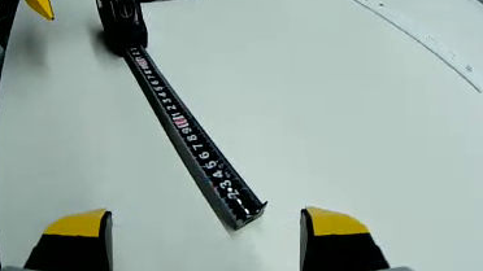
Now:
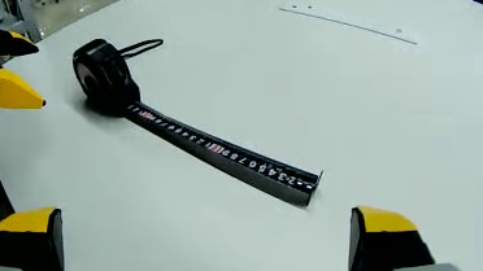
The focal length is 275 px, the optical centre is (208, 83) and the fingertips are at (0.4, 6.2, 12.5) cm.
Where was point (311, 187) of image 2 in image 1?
[249, 214]
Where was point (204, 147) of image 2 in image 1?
[170, 115]
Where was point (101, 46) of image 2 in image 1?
out of view
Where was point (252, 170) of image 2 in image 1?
[198, 162]
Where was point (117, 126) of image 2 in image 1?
[112, 63]
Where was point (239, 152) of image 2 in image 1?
[200, 135]
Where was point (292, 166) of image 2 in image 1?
[242, 179]
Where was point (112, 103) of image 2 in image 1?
[117, 40]
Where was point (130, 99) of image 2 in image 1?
[136, 41]
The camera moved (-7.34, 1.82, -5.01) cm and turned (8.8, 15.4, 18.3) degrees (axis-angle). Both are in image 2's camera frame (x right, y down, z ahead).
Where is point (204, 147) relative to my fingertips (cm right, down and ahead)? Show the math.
In image 1: (170, 115)
Lens distortion: small
With the camera's turn undone = (170, 115) rotated by (-8.8, -15.4, -18.3) degrees = (109, 187)
Parallax in x = 109 - 204 = -95 px
Pixels from centre = 109 - 208 = -99 px
Depth = (focal length * move right - pixels from centre * move ahead) / parallax = (275 * (-7.34) - (-99) * (-5.01)) / (-95) = (-2018.5 - 495.99) / (-95) = -2514.49 / (-95) = 26.5 cm
Right of the camera = (x - centre x) * depth / focal length = (204 - 208) * 26.5 / 275 = -0.4 cm
Down from the camera = (y - centre y) * depth / focal length = (147 - 83) * 26.5 / 275 = 6.2 cm
Offset = (right, down, depth) - fingertips = (-0.4, 6.2, 26.5) - (0.4, 6.2, 12.5) = (-0.8, 0.0, 14.0) cm
Is that point where the fingertips would close? no
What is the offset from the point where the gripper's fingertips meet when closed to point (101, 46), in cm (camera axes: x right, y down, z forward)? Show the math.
In image 1: out of view, so can't triangulate
Estimated depth ≈ 31.2 cm
Right of the camera ≈ -12.8 cm
Down from the camera ≈ -4.6 cm
Offset = (right, down, depth) - fingertips = (-12.8, -4.6, 31.2) - (0.4, 6.2, 12.5) = (-13.2, -10.8, 18.7) cm
Is that point where the fingertips would close? no
